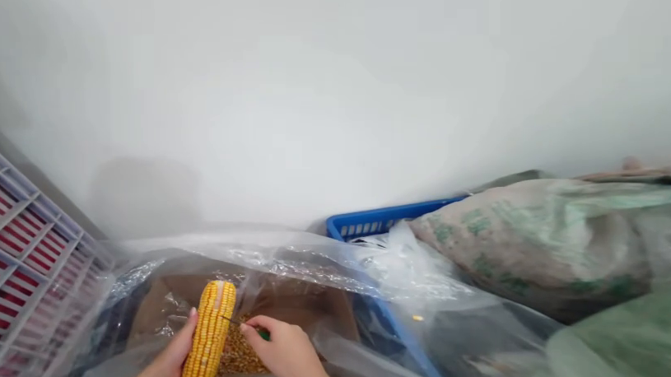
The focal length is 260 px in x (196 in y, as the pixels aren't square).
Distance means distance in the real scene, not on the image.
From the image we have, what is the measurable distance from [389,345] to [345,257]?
0.210m

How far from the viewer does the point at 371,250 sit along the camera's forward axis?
1.788 feet

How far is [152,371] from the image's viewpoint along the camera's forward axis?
22.2 centimetres

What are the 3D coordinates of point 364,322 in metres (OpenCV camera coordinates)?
(0.052, 0.293, 0.425)

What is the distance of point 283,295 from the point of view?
21.90 inches

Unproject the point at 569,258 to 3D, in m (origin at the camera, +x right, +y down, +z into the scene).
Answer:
(0.284, 0.129, 0.439)

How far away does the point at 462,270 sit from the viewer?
0.554 meters

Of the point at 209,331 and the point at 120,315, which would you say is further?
the point at 120,315

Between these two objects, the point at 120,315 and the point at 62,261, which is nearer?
the point at 62,261

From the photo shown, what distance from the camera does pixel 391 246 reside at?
569 mm

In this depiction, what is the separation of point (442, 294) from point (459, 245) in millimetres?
147

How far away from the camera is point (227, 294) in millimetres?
342

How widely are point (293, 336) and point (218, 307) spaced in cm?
13.4

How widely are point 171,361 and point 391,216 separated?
0.611 m

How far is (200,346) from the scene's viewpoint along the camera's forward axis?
0.893ft

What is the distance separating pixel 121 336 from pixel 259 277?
13.31 inches

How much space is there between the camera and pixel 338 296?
585 millimetres

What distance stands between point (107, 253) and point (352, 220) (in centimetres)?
58.8

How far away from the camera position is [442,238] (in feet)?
1.905

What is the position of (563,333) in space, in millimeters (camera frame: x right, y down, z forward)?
(241, 218, 354)
